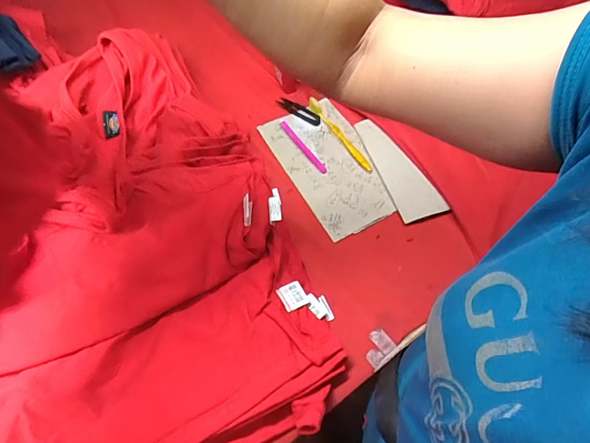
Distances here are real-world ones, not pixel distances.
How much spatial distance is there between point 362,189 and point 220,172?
0.213 m

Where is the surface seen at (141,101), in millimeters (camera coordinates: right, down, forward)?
(-230, -180, 584)

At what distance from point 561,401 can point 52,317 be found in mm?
508

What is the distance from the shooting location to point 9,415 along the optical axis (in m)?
0.418

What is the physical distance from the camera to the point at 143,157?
535mm

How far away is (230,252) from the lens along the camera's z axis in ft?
1.565

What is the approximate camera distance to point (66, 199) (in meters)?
0.496

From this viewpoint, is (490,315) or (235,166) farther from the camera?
(235,166)

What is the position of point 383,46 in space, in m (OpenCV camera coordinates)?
(0.065, -0.128, 0.283)

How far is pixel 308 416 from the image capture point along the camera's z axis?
40.2 centimetres

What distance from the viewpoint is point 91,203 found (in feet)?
1.586

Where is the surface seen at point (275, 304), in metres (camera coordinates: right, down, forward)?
(-0.024, 0.103, 0.474)

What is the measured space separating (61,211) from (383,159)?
650 mm

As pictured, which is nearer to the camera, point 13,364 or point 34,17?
point 13,364

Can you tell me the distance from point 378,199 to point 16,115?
0.454 m

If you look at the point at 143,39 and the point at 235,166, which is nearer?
the point at 235,166

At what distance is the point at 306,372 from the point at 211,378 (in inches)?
4.24

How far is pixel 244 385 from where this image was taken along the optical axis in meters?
0.432

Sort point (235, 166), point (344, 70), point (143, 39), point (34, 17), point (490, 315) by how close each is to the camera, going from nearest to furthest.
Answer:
1. point (490, 315)
2. point (344, 70)
3. point (235, 166)
4. point (143, 39)
5. point (34, 17)

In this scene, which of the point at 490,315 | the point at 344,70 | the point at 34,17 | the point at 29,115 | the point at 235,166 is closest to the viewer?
the point at 490,315

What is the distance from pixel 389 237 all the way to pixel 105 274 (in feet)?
1.245

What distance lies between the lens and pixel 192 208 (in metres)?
0.502

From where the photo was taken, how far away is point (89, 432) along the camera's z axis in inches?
16.51
